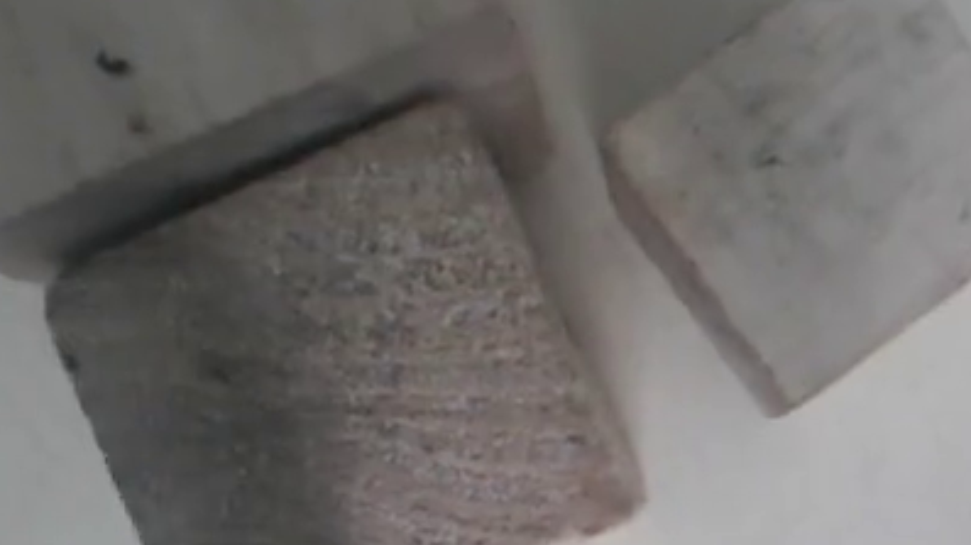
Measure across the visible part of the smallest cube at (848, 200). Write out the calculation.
Real span: about 3.5 cm
Edge pixels: (731, 41), (928, 309)
Span in pixels = sqrt((928 - 731)^2 + (309 - 41)^2) = 333 px
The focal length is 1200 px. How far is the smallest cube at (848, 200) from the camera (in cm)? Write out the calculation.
Distance = focal length * real span / span in pixels = 1200 * 3.5 / 333 = 12.6 cm
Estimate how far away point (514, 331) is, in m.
0.118
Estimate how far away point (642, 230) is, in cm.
14.5
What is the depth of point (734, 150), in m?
0.129
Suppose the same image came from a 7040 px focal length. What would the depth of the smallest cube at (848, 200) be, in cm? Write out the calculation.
Distance = focal length * real span / span in pixels = 7040 * 3.5 / 333 = 74.0 cm
